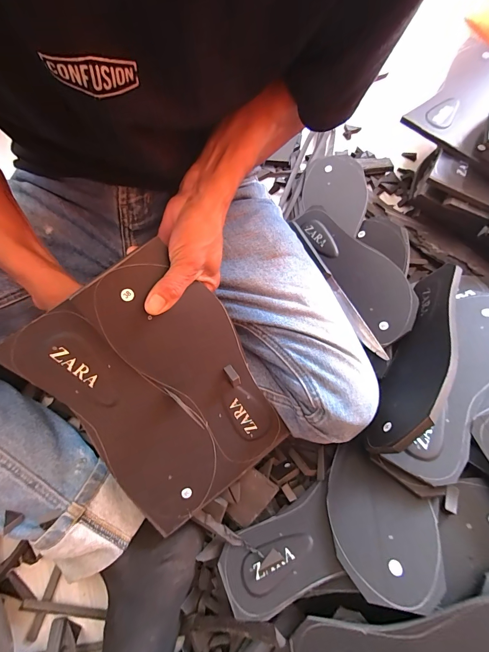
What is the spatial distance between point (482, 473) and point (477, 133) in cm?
46.7

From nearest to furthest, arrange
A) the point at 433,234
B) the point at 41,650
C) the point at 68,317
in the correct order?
1. the point at 68,317
2. the point at 41,650
3. the point at 433,234

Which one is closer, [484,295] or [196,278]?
[196,278]

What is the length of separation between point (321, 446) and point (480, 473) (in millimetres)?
162

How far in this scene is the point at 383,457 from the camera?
1.068ft

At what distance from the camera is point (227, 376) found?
31.8 centimetres

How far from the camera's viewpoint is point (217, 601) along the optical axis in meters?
0.351

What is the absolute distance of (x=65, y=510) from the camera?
0.312 metres

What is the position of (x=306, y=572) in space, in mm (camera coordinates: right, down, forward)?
(63, 248, 304)

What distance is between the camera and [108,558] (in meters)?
0.318

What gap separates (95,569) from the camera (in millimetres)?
321

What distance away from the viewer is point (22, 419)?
13.11 inches

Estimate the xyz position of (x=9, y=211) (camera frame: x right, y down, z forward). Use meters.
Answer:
(-0.218, -0.106, 0.281)

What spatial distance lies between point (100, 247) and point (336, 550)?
42.1 cm

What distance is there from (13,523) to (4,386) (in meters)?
0.144

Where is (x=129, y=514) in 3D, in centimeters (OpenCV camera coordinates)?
(-12.9, 21.0, 33.7)

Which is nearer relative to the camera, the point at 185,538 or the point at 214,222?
the point at 214,222

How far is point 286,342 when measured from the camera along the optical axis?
328 mm

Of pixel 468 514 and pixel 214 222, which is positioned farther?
pixel 468 514

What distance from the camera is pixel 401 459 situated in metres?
0.315

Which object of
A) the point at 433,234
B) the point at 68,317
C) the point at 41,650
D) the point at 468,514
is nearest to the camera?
the point at 68,317

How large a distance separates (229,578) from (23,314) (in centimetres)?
37.3

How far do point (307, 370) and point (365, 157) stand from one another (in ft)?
1.581
